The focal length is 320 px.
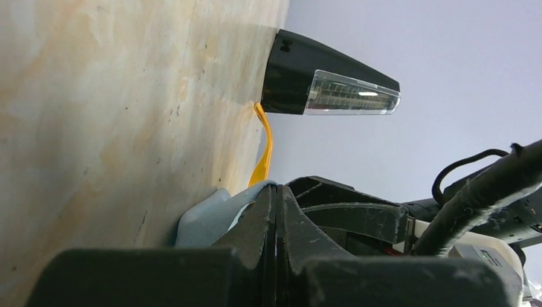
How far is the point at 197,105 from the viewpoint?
0.137 m

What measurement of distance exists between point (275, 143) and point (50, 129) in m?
0.708

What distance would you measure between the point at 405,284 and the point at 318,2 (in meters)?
0.717

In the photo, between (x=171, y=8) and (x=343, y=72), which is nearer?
(x=171, y=8)

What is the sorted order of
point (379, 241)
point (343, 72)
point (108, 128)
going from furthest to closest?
point (343, 72) → point (379, 241) → point (108, 128)

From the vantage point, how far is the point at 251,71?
0.288 meters

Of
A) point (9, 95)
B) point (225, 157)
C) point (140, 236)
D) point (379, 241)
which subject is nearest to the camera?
point (9, 95)

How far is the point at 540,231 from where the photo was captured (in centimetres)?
21.0

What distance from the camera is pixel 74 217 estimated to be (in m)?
0.065

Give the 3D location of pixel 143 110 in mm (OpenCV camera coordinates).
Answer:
(-34, -11, 85)

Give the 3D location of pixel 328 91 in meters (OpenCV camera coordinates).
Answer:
(0.084, -0.090, 0.463)

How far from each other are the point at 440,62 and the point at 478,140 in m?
0.199

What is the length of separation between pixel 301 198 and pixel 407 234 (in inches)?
3.34

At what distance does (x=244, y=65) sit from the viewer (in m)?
0.238

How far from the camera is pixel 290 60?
1.451 ft

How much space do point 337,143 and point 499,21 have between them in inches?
16.24

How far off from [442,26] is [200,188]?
67.8 cm

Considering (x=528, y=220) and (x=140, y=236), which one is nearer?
(x=140, y=236)

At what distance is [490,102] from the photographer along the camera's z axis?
2.251 ft

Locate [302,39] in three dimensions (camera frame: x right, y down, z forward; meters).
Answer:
(0.048, -0.171, 0.478)

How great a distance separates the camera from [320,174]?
2.529 feet

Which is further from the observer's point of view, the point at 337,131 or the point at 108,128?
the point at 337,131

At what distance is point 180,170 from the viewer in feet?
0.440
